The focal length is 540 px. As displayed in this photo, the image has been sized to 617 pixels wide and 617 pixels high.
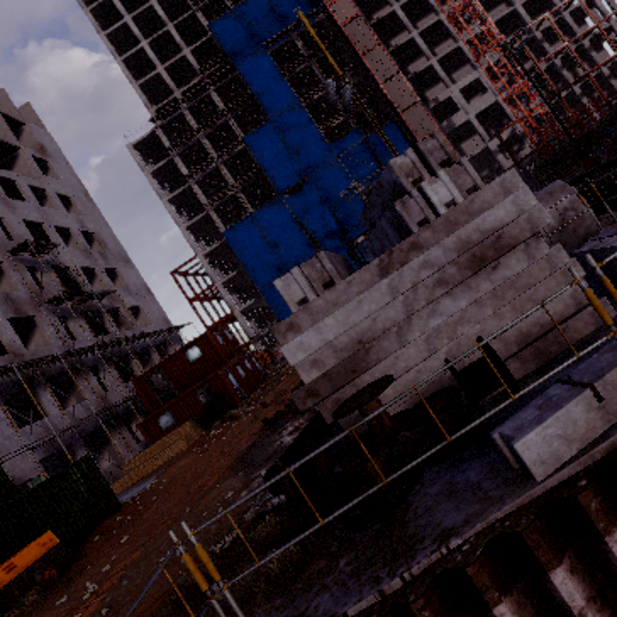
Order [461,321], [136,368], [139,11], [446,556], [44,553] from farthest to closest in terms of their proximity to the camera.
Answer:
[139,11], [136,368], [44,553], [461,321], [446,556]

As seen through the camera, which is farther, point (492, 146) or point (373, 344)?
point (492, 146)

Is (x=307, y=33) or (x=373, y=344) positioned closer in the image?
(x=373, y=344)

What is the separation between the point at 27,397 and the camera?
35898mm

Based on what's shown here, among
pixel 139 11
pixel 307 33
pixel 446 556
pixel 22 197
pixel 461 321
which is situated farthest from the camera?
pixel 139 11

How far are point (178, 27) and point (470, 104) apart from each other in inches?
1550

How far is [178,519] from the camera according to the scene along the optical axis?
489 inches

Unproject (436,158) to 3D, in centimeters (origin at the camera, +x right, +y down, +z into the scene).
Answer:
(176, -208, 718)

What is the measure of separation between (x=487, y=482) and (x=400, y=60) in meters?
70.0

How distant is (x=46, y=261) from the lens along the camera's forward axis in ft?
131

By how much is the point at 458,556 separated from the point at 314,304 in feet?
12.4

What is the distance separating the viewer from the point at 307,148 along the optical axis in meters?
61.7

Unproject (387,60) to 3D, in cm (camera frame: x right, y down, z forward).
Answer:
(908, -2850, 5923)

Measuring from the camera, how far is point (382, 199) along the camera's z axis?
8629 millimetres

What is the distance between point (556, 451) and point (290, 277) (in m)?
4.04

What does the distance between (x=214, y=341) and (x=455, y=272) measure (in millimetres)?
29997

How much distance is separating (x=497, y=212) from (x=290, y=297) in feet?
9.90

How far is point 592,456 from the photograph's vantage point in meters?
4.48

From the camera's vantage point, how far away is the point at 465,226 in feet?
23.4

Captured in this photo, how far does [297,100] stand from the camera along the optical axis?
61537 mm

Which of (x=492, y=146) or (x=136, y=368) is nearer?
(x=136, y=368)

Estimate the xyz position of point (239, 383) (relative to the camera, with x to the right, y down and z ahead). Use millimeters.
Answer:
(-4241, 4610, 35374)

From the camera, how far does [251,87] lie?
6199 cm
